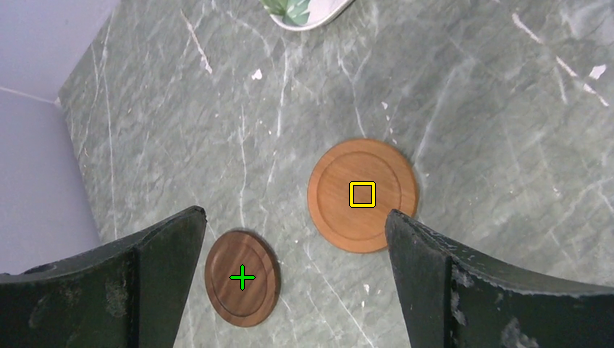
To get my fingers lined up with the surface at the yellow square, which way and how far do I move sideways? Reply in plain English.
4.9 cm to the right.
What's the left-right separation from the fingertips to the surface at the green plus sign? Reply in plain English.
5.5 cm to the left, roughly.
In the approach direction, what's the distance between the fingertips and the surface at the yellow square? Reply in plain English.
I'd say 6.3 cm.
